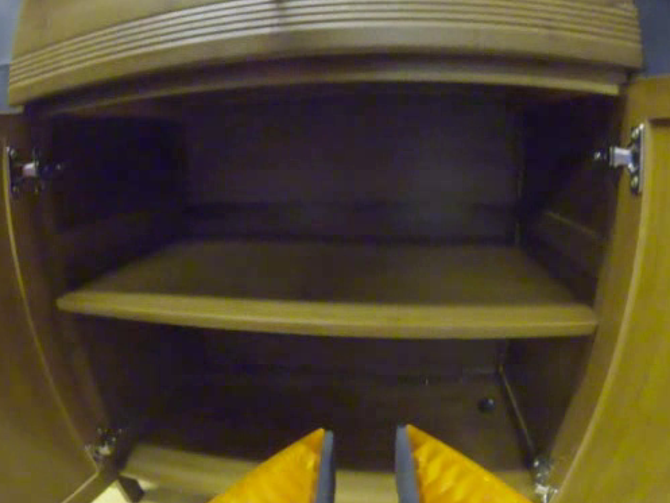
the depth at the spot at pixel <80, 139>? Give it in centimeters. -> About 40.7 centimeters
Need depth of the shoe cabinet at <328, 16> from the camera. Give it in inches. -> About 9.8 inches
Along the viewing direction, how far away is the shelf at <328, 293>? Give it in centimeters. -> About 41.6 centimeters
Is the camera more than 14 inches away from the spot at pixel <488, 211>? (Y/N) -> Y
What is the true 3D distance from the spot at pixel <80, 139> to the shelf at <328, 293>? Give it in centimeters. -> About 33.2 centimeters
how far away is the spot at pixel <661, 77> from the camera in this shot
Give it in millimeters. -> About 198 millimeters
